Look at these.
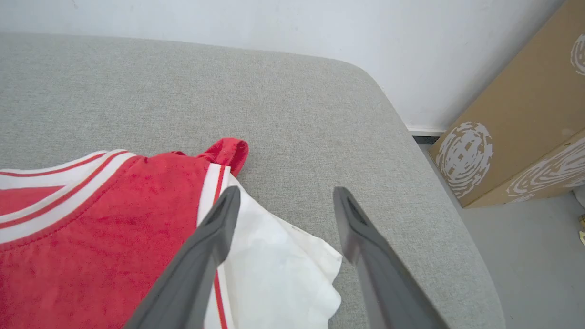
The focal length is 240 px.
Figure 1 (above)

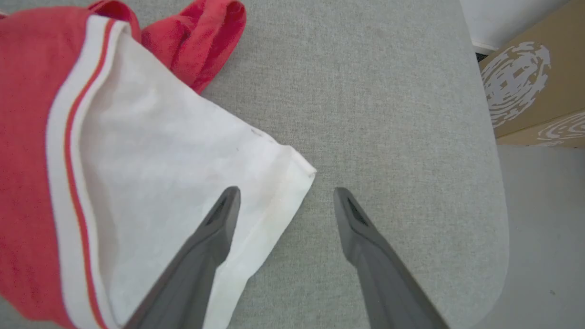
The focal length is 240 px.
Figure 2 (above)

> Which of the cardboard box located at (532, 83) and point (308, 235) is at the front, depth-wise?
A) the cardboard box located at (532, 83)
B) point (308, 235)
B) point (308, 235)
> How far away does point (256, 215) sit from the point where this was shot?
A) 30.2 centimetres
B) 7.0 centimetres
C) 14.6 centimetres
C) 14.6 centimetres
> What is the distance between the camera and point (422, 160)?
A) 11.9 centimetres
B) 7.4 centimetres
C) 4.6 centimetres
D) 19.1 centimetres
D) 19.1 centimetres
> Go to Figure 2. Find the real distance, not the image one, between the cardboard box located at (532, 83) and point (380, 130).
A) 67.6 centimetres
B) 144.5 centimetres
A) 67.6 centimetres
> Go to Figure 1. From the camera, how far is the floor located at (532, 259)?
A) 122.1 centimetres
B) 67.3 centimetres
B) 67.3 centimetres
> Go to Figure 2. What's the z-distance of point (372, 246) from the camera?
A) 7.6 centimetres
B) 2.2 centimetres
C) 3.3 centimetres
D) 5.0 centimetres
A) 7.6 centimetres
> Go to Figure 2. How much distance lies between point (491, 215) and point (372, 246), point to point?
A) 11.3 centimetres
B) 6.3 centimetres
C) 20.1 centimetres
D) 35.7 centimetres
C) 20.1 centimetres
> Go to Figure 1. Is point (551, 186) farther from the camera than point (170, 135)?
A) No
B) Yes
B) Yes
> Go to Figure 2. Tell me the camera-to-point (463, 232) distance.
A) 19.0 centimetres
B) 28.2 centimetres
A) 19.0 centimetres
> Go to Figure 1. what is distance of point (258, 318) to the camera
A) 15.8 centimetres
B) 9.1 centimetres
A) 15.8 centimetres
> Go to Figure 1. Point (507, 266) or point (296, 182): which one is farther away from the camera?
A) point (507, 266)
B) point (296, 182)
A) point (507, 266)
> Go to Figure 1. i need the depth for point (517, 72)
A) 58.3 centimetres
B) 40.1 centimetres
A) 58.3 centimetres
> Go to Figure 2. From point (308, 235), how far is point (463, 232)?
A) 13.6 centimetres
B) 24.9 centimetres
A) 13.6 centimetres
